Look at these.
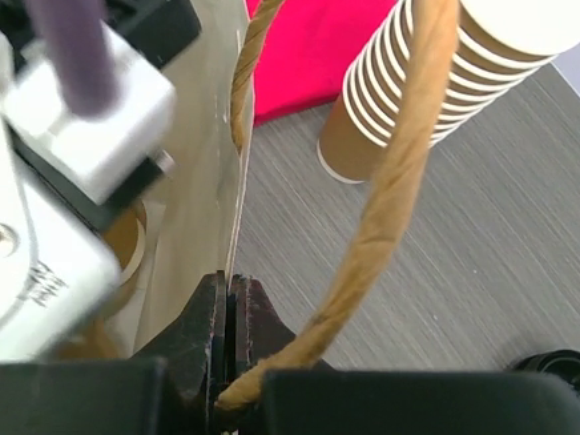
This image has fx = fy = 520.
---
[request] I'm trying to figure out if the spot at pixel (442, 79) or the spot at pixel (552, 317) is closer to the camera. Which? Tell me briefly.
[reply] the spot at pixel (442, 79)
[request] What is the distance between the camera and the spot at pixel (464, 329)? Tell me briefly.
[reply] The depth is 0.464 m.
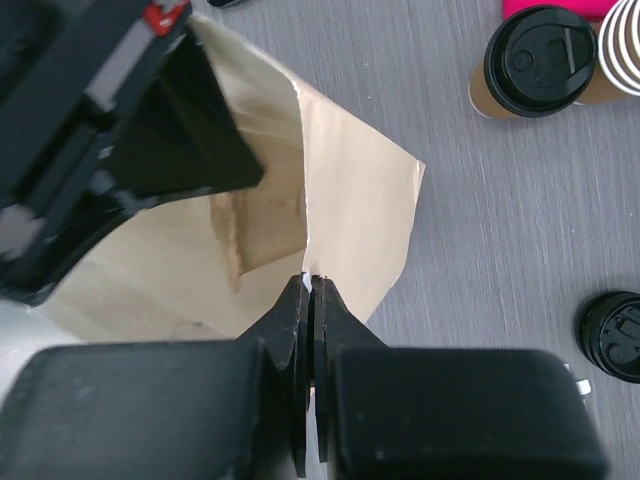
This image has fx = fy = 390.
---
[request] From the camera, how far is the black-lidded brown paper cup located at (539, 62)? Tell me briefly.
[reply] Estimated at 0.313 m.
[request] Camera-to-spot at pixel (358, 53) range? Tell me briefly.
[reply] That's 0.416 m.
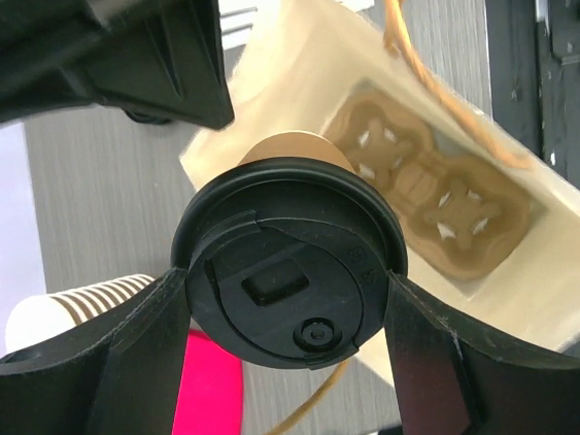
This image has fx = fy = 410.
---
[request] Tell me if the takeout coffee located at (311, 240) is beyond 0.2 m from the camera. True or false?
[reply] false
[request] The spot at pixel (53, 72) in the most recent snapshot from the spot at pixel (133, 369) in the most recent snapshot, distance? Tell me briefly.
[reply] Best guess: 0.105 m.
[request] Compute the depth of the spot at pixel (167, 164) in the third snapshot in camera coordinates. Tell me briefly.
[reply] Looks like 0.568 m.
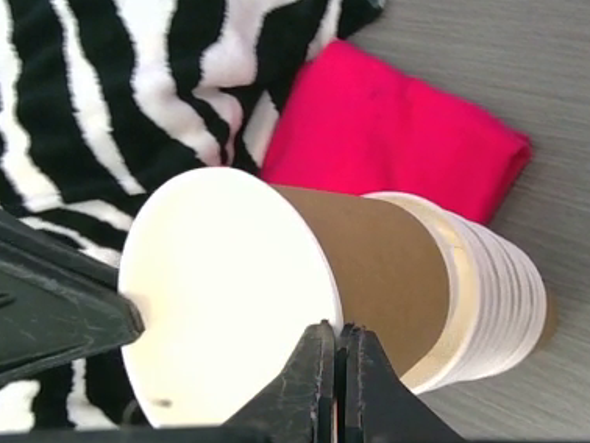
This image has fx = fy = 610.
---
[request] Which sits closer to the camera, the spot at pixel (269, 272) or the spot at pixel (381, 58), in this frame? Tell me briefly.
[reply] It's the spot at pixel (269, 272).
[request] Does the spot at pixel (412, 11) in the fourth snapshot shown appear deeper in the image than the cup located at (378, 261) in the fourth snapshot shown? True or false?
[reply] true
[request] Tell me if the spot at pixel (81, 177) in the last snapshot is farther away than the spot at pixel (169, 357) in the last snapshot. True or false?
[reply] true
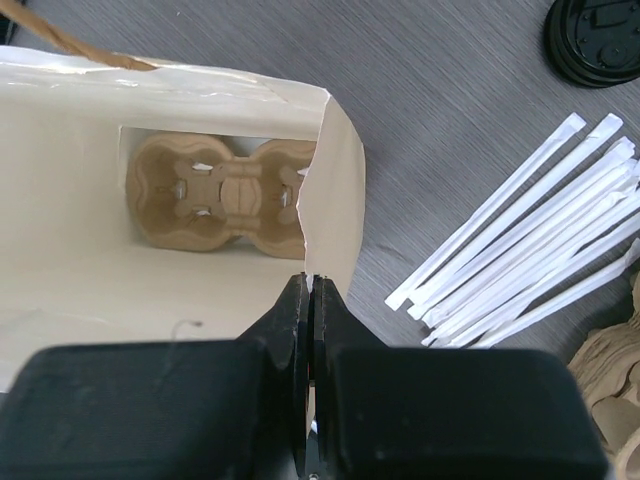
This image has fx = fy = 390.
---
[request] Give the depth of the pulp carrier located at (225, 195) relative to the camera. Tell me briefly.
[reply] About 0.302 m.
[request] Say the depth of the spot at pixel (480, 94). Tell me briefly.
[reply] Somewhere near 0.349 m.
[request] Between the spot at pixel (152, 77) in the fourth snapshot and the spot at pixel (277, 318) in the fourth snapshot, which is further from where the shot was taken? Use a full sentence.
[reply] The spot at pixel (152, 77) in the fourth snapshot is more distant.
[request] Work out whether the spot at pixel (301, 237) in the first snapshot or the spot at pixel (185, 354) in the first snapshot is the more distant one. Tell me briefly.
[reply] It's the spot at pixel (301, 237) in the first snapshot.
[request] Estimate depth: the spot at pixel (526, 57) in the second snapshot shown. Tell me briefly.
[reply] I'd estimate 0.314 m.
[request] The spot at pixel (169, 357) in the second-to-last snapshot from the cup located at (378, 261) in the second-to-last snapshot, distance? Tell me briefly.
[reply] I'd say 0.072 m.
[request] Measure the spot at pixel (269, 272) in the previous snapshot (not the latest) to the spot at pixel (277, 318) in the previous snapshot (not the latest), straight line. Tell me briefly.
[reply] 0.015 m
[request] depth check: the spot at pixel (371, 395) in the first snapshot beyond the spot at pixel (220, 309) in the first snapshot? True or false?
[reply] false
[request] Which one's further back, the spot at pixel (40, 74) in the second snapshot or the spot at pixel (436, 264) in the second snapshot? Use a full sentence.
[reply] The spot at pixel (436, 264) in the second snapshot is the farther one.
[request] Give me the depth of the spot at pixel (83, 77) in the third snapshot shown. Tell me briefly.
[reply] I'd say 0.144 m.
